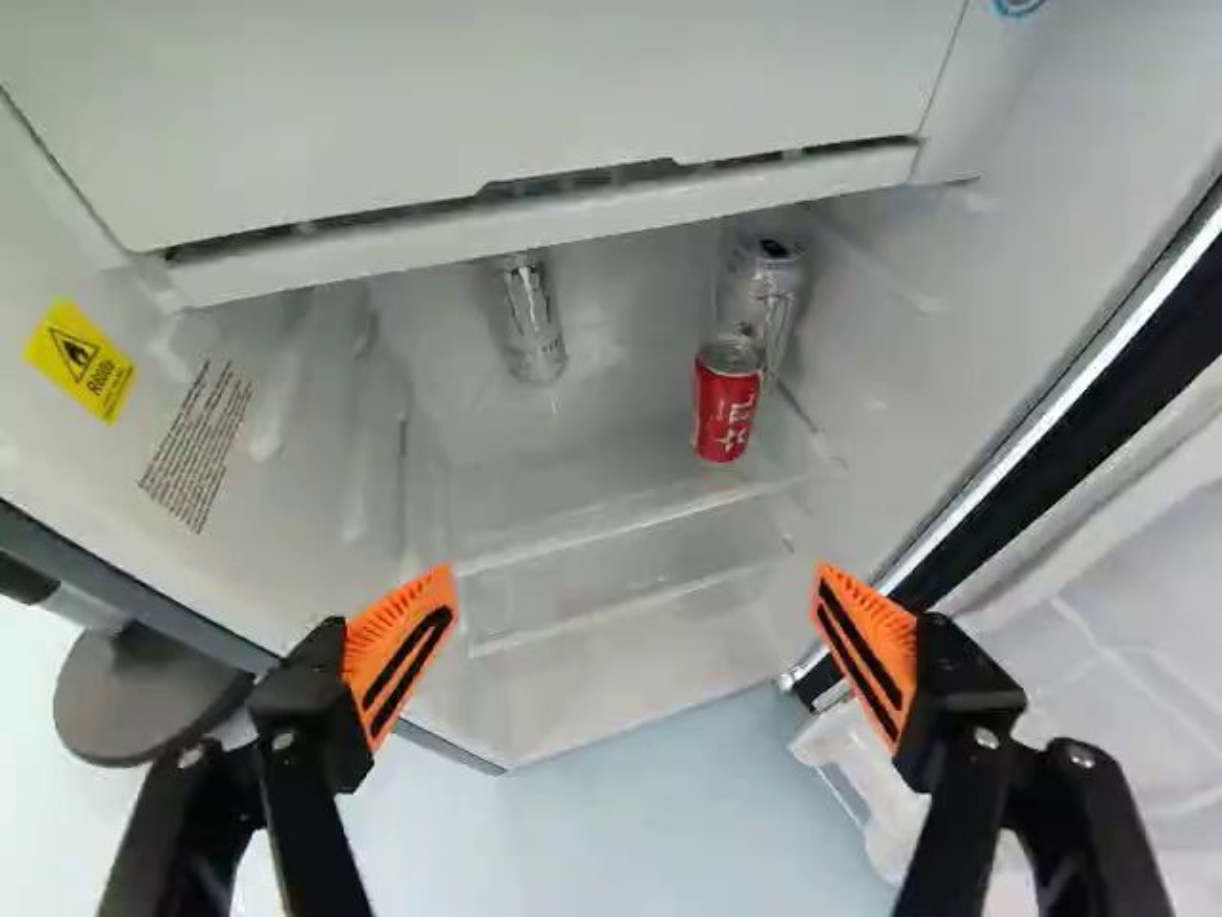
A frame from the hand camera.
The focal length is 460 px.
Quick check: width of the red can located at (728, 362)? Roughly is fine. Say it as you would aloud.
Two inches.

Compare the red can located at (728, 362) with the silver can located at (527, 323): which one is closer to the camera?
The red can.

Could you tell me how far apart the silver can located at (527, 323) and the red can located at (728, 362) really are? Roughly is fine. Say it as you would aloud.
Eight inches.

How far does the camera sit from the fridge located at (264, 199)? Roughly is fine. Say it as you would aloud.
Six inches.

